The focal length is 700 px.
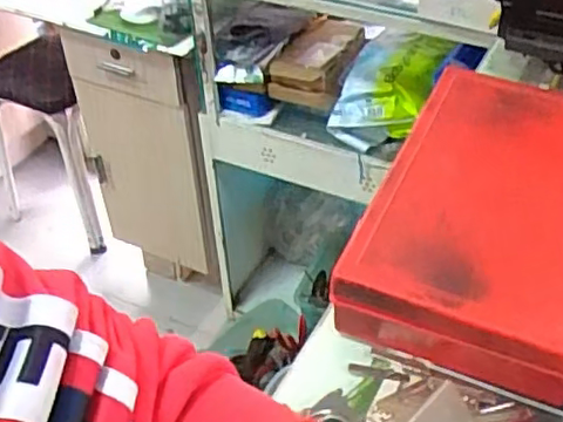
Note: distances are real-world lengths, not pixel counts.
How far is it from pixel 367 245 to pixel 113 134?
3.299 ft

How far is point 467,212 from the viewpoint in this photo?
549 mm

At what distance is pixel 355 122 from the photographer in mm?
1163

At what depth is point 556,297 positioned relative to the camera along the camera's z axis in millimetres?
487

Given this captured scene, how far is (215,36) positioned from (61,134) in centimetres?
56.9

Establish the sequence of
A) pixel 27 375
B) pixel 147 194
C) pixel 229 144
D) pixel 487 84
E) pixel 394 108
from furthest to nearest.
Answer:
pixel 147 194 → pixel 229 144 → pixel 394 108 → pixel 487 84 → pixel 27 375

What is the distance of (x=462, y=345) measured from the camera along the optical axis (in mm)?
490

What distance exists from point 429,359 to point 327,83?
2.467 feet

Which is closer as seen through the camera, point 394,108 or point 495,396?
point 495,396

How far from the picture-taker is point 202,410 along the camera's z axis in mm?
252

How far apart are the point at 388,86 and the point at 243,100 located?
0.845ft

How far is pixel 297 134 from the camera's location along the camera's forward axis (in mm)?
1209

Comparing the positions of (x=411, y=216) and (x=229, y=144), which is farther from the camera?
(x=229, y=144)

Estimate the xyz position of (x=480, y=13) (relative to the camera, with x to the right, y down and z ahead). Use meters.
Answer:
(0.264, -0.262, 0.898)

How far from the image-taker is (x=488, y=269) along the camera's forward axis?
51.2 centimetres

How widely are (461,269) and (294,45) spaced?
800 millimetres

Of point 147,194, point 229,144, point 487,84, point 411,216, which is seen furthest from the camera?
point 147,194

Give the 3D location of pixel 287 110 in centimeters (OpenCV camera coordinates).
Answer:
(1.1, -17.5, 121.5)

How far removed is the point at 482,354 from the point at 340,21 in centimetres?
95.6

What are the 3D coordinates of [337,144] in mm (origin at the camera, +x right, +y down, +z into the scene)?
(96, -114, 1197)

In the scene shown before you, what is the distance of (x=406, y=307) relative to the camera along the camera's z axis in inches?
19.38

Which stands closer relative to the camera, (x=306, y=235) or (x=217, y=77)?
(x=217, y=77)

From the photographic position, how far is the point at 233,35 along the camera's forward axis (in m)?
1.20
